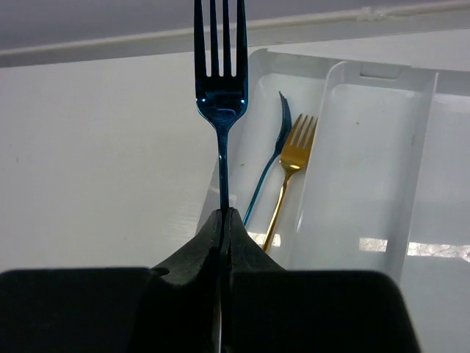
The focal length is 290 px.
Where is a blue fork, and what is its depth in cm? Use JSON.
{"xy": [221, 95], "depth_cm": 13.0}
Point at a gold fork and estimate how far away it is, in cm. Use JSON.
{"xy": [297, 146], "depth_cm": 26.6}
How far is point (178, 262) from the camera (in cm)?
8.3
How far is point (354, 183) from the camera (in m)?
0.255
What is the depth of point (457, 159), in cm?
23.6
